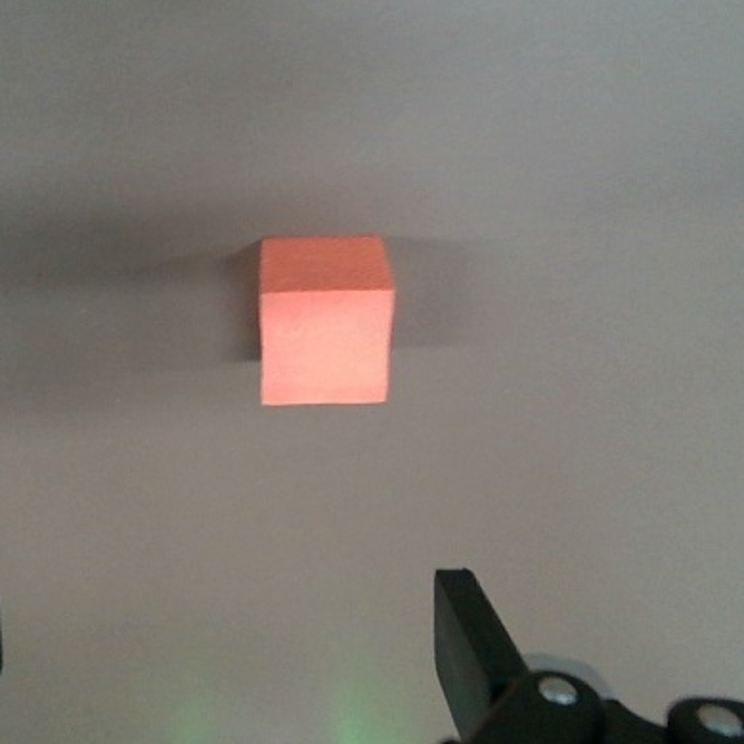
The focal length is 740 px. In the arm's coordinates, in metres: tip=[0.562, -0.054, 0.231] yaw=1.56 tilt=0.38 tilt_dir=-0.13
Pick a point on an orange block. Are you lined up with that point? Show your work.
Orange block: pixel (328, 285)
Where the gripper would land: (261, 212)
Offset right in the image ≈ 0.032 m
Offset up in the image ≈ -0.018 m
Image right, in the arm's axes = (cos(yaw), sin(yaw)) = (cos(1.56), sin(1.56)) = (0.011, 1.000)
Image up, in the arm's axes = (-sin(yaw), cos(yaw)) = (-1.000, 0.011)
Move = offset right · image right + offset up · image up = 0.032 · (0.011, 1.000) + (-0.018) · (-1.000, 0.011) = (0.018, 0.032) m
New position = tip + move = (0.562, -0.054) + (0.018, 0.032) = (0.580, -0.022) m
Length of the move = √(0.018² + 0.032²) = 0.037 m
Lined up (within 0.02 m)? 0.037 ≥ 0.02, so no
